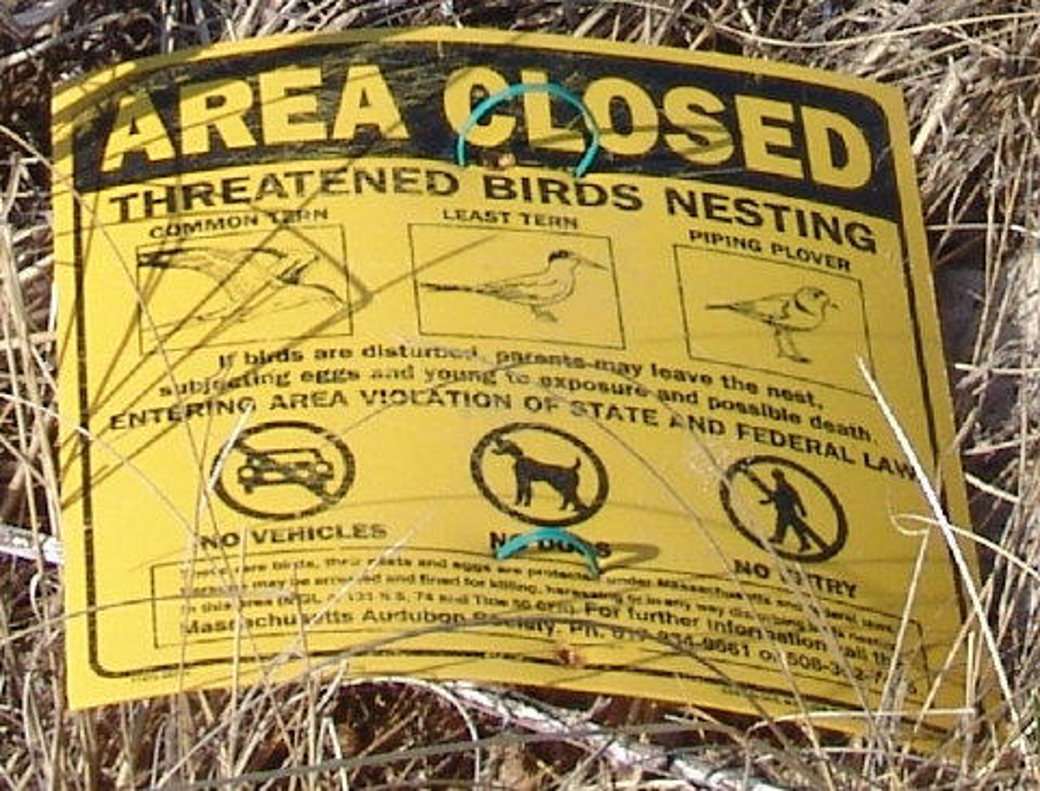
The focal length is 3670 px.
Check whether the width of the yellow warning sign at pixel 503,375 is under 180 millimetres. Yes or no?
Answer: no
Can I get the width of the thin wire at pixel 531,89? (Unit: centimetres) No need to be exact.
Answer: Roughly 5 centimetres.
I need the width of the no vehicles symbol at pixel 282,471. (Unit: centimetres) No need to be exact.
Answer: It's about 5 centimetres across.
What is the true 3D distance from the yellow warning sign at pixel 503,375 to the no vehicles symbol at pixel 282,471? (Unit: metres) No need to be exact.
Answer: Somewhere around 0.09 metres.
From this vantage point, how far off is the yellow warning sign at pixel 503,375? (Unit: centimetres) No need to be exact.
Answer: The depth is 139 centimetres.
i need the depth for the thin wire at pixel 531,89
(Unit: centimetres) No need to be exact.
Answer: It's 148 centimetres away.
